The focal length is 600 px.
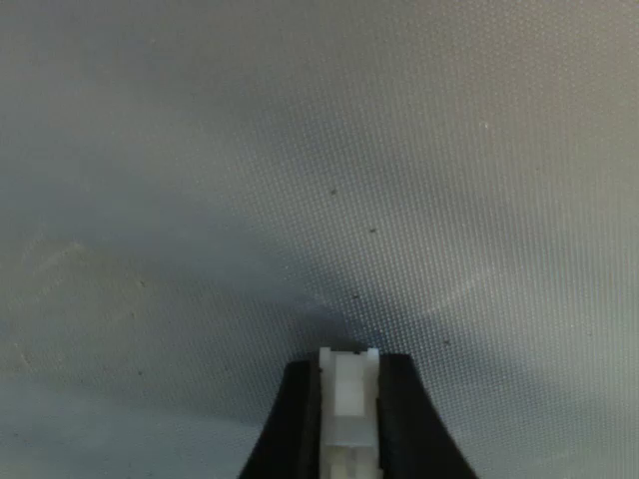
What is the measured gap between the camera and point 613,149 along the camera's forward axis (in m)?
0.102

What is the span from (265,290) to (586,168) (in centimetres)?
6.1

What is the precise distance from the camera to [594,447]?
13.2 cm

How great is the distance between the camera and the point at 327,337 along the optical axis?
120 mm

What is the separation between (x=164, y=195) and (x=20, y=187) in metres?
0.024

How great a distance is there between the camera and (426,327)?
0.118 metres

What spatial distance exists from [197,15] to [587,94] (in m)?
0.062

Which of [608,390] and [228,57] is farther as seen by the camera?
[608,390]

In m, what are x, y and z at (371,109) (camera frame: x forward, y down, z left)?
(0.099, -0.021, -0.008)

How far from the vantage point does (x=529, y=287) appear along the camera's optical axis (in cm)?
11.4

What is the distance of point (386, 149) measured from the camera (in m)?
0.102

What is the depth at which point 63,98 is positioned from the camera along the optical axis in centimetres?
9.8

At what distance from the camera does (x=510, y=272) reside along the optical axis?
0.113 metres

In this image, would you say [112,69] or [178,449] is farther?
[178,449]

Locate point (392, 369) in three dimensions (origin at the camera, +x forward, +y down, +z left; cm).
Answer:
(10.6, 2.3, -1.3)

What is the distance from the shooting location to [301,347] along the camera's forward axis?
0.121m

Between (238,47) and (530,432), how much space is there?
9.8 cm

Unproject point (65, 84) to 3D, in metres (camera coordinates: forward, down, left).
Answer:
(0.097, -0.025, 0.040)

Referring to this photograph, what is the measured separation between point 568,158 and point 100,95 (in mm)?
78

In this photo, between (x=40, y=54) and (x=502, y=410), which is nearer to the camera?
(x=40, y=54)
